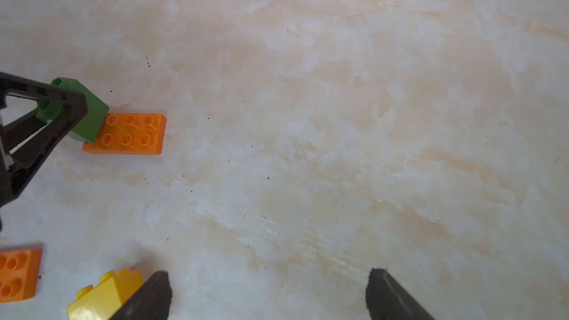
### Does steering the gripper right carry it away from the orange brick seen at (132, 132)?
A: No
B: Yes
B

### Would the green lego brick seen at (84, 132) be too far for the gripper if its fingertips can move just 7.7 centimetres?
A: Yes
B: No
A

